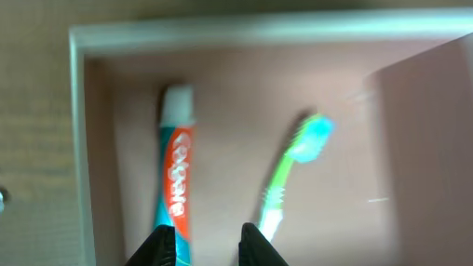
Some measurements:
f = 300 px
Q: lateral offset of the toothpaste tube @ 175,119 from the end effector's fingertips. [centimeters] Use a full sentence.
The side-to-side move that centers the gripper on the toothpaste tube @ 175,119 is 1.4 centimeters to the left.
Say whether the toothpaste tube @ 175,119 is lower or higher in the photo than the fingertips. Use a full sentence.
In the photo, the toothpaste tube @ 175,119 appears higher than the fingertips.
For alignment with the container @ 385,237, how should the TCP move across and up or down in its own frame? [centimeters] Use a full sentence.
The gripper should go 13.2 centimeters to the right and 8.9 centimeters down.
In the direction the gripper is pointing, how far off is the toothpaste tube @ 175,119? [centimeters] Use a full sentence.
The fingertips would draw even with the toothpaste tube @ 175,119 after a forward move of 9.6 centimeters.
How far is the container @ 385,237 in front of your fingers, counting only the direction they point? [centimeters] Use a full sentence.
The approach depth from the fingertips to the container @ 385,237 is about 8.8 centimeters.
